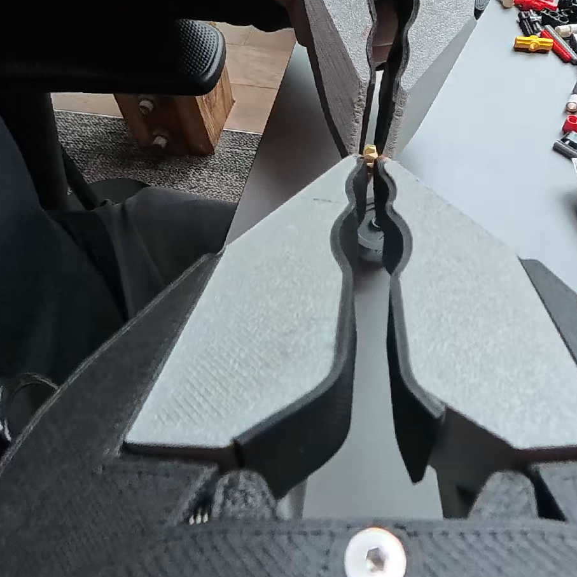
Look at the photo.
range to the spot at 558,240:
9.2in
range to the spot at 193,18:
13.0in
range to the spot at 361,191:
4.7in
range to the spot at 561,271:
8.9in
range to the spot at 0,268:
9.8in
